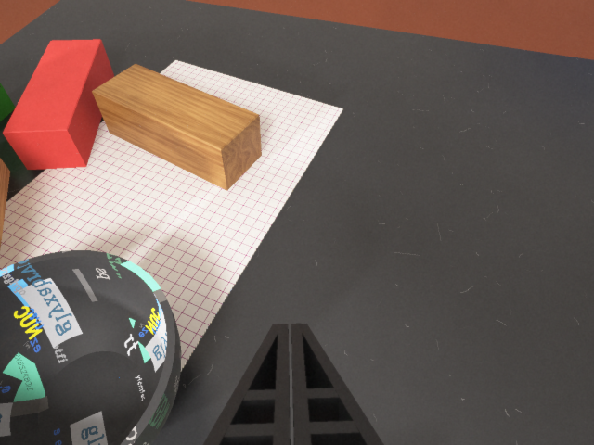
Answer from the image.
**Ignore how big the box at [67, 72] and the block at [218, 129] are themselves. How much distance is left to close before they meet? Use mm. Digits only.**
13

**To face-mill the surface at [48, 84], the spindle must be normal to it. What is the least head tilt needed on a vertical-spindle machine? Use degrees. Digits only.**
0

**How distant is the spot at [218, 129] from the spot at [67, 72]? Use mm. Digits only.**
191

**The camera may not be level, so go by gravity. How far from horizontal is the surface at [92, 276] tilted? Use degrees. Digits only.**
81

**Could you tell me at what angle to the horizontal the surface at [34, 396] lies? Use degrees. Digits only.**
43

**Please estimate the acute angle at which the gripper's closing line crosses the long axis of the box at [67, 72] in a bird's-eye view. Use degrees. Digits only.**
86

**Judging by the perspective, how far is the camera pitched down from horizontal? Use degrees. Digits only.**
52

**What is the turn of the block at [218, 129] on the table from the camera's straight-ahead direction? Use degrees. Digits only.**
61

